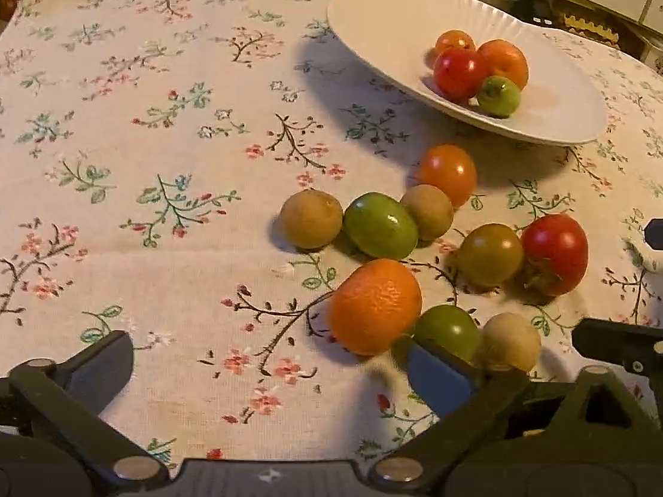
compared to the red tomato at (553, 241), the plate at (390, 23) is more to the left in this shot.
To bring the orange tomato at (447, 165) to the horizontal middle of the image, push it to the left.
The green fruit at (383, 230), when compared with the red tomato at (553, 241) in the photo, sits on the left.
